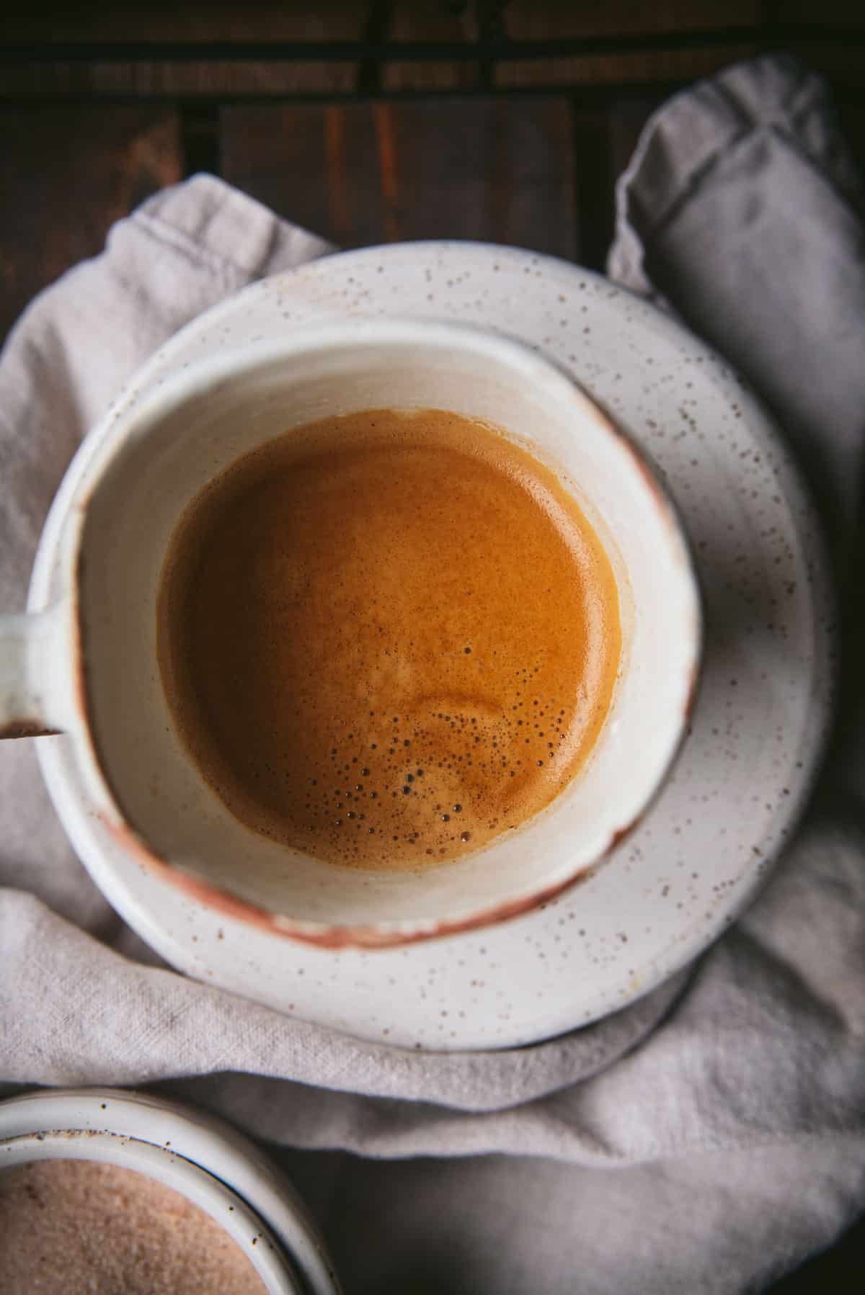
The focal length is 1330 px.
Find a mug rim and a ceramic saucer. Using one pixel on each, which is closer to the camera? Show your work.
Mug rim: at (248, 364), depth: about 19.9 cm
Ceramic saucer: at (730, 709), depth: about 23.4 cm
Depths: 19.9 < 23.4
Closer: mug rim
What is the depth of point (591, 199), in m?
0.301
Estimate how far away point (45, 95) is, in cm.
29.1
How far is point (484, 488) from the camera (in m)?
0.249
